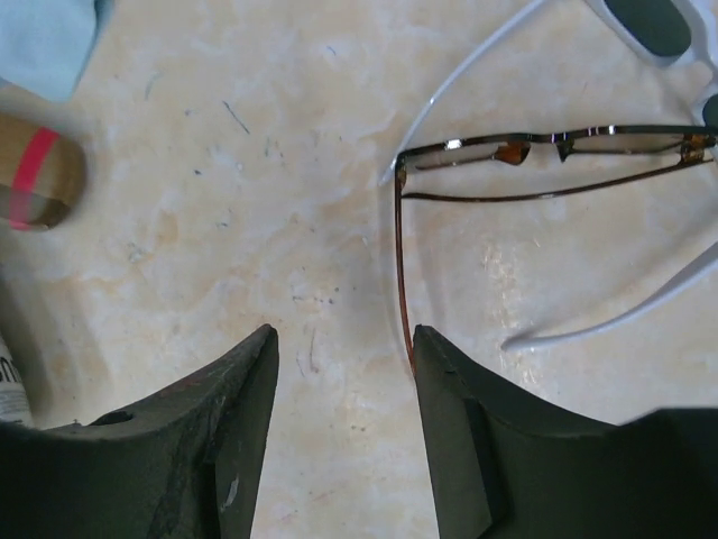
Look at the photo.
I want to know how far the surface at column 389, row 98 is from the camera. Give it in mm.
approximately 244 millimeters
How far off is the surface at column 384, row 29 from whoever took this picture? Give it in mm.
approximately 242 millimeters
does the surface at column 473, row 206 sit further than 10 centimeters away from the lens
yes
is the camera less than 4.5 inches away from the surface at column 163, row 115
no
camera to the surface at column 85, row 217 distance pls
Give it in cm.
approximately 26.5 centimeters
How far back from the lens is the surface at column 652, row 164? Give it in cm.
approximately 23.1 centimeters
